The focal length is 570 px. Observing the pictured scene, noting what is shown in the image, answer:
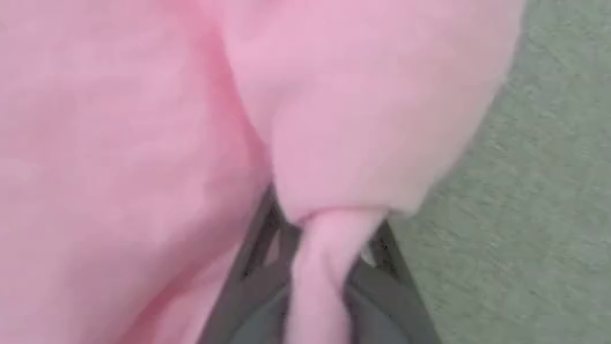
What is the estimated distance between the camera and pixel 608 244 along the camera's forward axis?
173 mm

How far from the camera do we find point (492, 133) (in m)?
0.164

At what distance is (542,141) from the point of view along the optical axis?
0.556 feet

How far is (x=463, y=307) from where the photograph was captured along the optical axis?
0.505 ft

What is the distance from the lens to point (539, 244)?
16.4 centimetres
